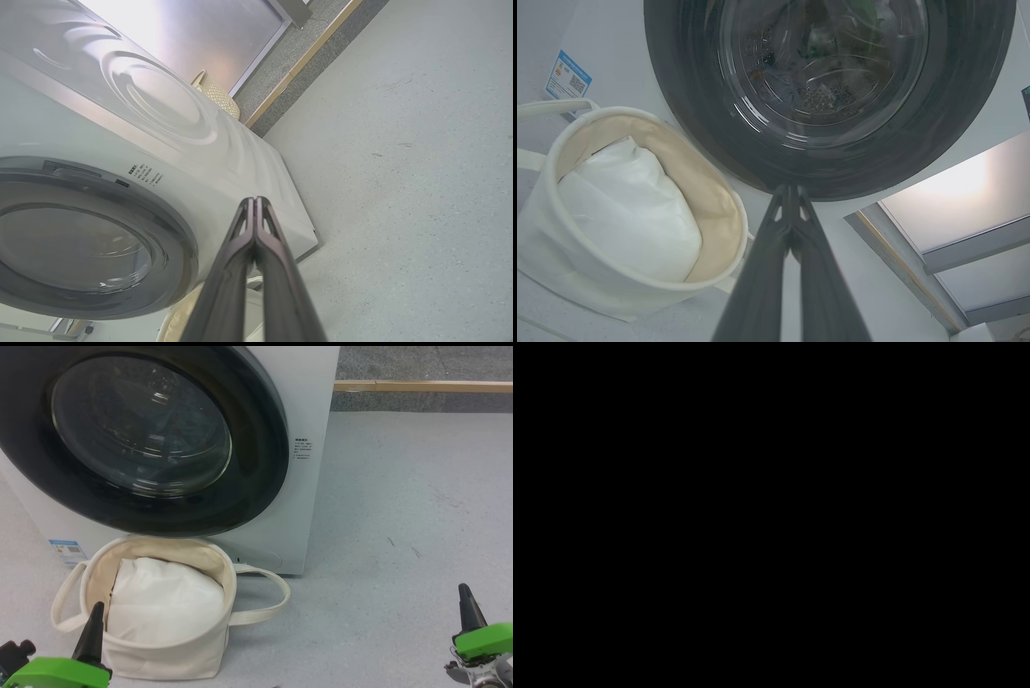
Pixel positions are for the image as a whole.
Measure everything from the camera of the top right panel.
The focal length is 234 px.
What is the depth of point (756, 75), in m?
0.417
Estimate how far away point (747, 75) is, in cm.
41.3
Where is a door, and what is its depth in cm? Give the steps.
Pixel: (683, 104)
Opposite edges: (667, 100), (986, 100)
Size in the image = 986 - 667 = 319 px
Actual size ~ 49.2 cm
Depth = focal length * actual size / size in the image = 234 * 49.2 / 319 = 36.1 cm
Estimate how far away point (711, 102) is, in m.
0.391
